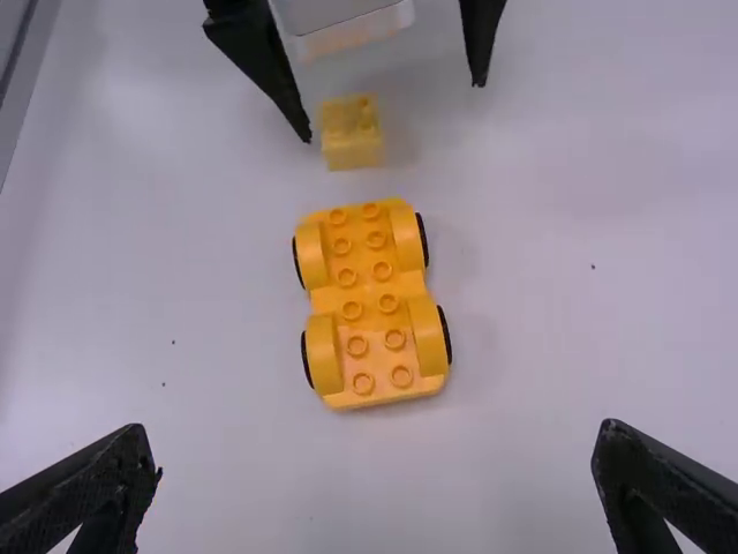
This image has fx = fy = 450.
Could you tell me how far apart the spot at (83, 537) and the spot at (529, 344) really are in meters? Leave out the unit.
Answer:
0.176
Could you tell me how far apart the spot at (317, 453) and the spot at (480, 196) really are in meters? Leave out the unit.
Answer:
0.150
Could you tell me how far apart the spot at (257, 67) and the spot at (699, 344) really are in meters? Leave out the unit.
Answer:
0.233
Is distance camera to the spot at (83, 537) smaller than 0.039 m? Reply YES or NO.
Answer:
NO
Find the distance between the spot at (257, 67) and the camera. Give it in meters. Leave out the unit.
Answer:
0.204
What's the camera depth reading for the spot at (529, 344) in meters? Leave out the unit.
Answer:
0.205
